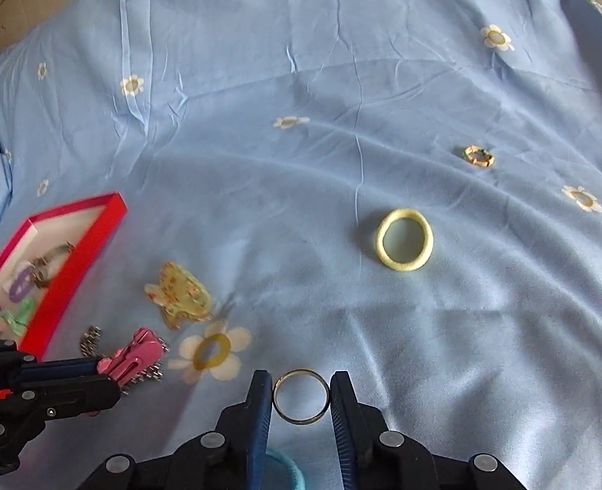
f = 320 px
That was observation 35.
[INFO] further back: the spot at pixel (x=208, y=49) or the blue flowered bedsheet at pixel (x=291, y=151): the spot at pixel (x=208, y=49)
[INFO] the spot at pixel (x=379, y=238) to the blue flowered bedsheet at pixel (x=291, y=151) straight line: 166 mm
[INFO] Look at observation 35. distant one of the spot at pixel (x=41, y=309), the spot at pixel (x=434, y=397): the spot at pixel (x=41, y=309)
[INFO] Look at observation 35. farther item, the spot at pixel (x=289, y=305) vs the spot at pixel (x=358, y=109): the spot at pixel (x=358, y=109)
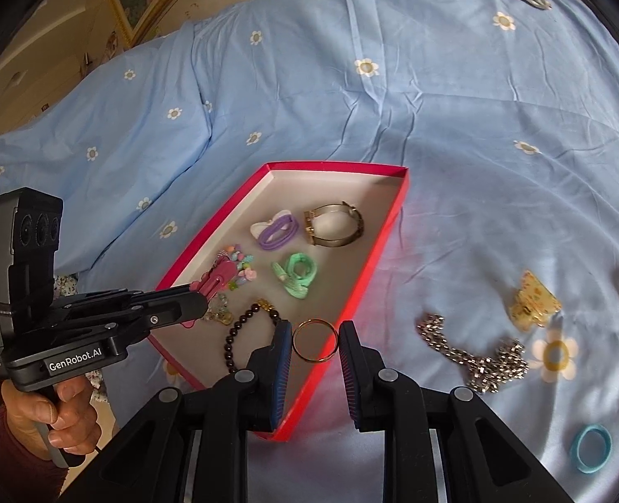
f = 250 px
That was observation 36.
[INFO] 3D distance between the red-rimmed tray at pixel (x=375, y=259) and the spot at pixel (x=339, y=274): 36 mm
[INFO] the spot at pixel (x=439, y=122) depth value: 353 mm
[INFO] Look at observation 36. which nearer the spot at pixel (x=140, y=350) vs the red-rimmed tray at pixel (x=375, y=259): the red-rimmed tray at pixel (x=375, y=259)
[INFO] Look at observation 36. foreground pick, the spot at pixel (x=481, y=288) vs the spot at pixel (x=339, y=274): the spot at pixel (x=481, y=288)
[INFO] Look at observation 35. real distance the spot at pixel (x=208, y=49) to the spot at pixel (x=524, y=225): 521 mm
